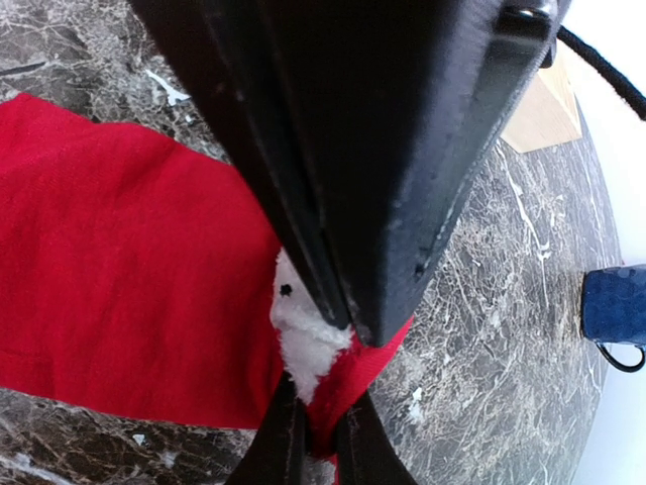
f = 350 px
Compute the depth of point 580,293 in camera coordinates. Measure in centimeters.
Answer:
Along the camera's viewing axis, point 580,293 is 29.5cm out.
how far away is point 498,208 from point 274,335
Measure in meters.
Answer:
A straight line from point 274,335 to point 498,208 would be 0.163m long.
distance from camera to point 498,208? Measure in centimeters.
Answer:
The distance between the lens and point 498,208 is 19.2cm.
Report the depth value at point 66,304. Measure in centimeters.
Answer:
From the lens, point 66,304 is about 7.1cm away.
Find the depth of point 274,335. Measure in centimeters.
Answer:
Measured from the camera, point 274,335 is 10.0cm away.
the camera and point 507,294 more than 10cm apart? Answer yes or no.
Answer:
yes
